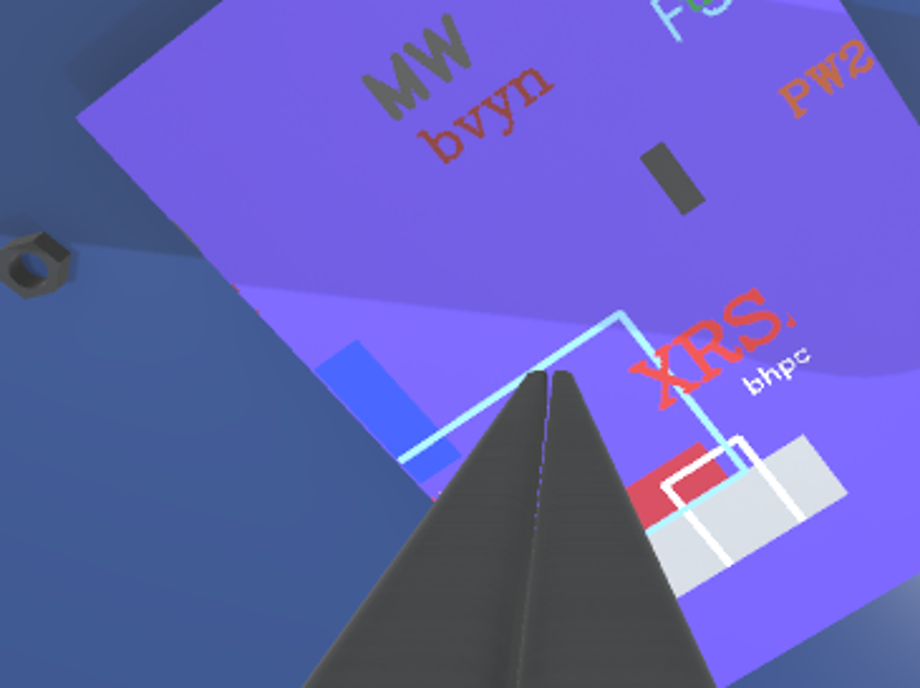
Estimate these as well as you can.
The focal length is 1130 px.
**Question:** How much more forward travel do the fingers need to be level with the book?
(A) 89 millimetres
(B) 170 millimetres
(C) 25 millimetres
(D) 47 millimetres
**Answer:** (A)

**Question:** how much to nudge the hand left or right for the book
**Answer:** Right: 10 millimetres.

**Question:** You're looking through the wrist camera. How would you move to aim straight at point <792, 603>?
(A) right: 55 millimetres, then down: 114 millimetres
(B) left: 55 millimetres, then up: 114 millimetres
(C) left: 55 millimetres, then down: 114 millimetres
(D) right: 55 millimetres, then up: 114 millimetres
**Answer:** (A)

**Question:** What's the along-axis gap between the gripper tips and the nut?
(A) 91 millimetres
(B) 135 millimetres
**Answer:** (A)

**Question:** Give the two-axis move, ignoring depth, that centers the gripper on point <296, 49>.
(A) left: 57 millimetres, then down: 31 millimetres
(B) left: 57 millimetres, then up: 31 millimetres
(C) right: 57 millimetres, then up: 31 millimetres
(D) right: 57 millimetres, then down: 31 millimetres
**Answer:** (B)

**Question:** I need the approach-axis distance from the fingertips to point <296, 49>.
(A) 334 millimetres
(B) 170 millimetres
(C) 87 millimetres
**Answer:** (C)

